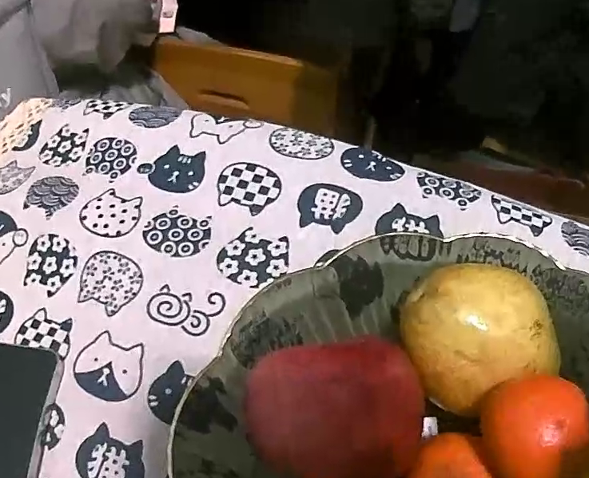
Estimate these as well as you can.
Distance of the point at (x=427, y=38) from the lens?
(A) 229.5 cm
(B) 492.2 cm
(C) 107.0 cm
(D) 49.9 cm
(D) 49.9 cm
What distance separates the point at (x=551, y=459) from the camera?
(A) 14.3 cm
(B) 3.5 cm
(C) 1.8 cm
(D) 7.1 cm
(A) 14.3 cm
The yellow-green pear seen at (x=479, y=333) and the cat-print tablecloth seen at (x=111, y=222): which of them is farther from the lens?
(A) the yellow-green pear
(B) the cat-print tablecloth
(B) the cat-print tablecloth
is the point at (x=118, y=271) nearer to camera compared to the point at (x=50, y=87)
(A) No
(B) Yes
(B) Yes
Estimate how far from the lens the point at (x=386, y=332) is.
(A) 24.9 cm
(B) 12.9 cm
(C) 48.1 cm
(A) 24.9 cm
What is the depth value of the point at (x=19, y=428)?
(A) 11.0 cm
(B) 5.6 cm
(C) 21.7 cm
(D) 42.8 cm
(C) 21.7 cm
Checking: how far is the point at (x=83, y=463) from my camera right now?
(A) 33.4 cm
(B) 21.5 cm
(B) 21.5 cm
